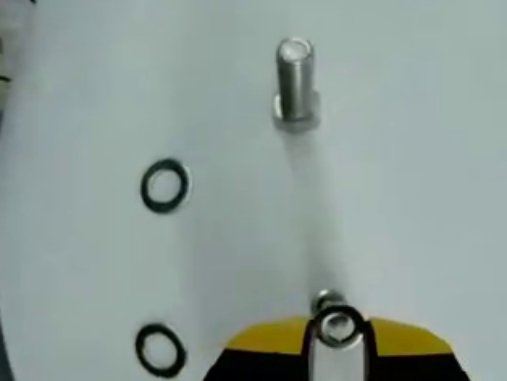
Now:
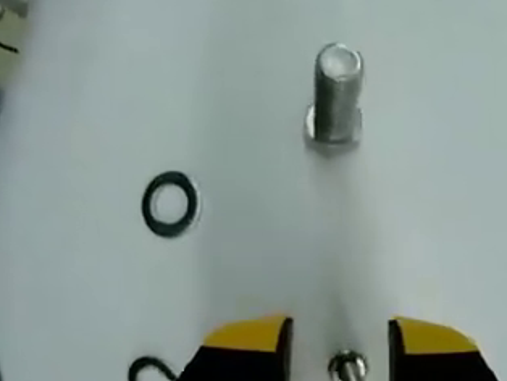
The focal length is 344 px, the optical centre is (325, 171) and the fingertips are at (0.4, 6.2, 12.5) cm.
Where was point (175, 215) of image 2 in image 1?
[170, 194]
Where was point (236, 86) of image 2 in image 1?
[213, 83]
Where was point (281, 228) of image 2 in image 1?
[260, 197]
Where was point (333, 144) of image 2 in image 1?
[298, 122]
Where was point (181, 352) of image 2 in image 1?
[184, 319]
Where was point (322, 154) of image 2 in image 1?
[289, 131]
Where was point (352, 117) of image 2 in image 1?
[311, 97]
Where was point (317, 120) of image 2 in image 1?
[283, 103]
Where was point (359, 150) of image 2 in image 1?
[321, 126]
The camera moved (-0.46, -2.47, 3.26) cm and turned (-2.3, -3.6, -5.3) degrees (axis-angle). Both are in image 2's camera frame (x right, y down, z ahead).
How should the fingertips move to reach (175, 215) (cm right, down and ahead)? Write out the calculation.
In image 1: (170, 194)
Lens distortion: large, but it mostly cancels out here
Without the rotation = (170, 194) rotated by (2.3, 3.6, 5.3) degrees = (195, 167)
Shift in y = 167 − 215 = -48 px
Pixels from centre = 167 − 171 = -4 px
Depth = (focal length × move down − pixels from centre × move ahead) / shift = (344 × (-2.47) − (-4) × 3.26) / (-48) = (-849.68 − (-13.04)) / (-48) = -836.64 / (-48) = 17.4 cm
Right of the camera ≈ -8.2 cm
Down from the camera ≈ 2.4 cm
Offset = (right, down, depth) − fingertips = (-8.2, 2.4, 17.4) − (0.4, 6.2, 12.5) = (-8.6, -3.8, 4.9) cm
Between the fingers? no
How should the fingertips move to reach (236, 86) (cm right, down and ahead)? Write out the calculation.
In image 1: (213, 83)
Lens distortion: too large to triangulate
Depth by eye ≈ 19.2 cm
Right of the camera ≈ -5.2 cm
Down from the camera ≈ -5.0 cm
Offset = (right, down, depth) − fingertips = (-5.2, -5.0, 19.2) − (0.4, 6.2, 12.5) = (-5.6, -11.2, 6.7) cm
Between the fingers? no
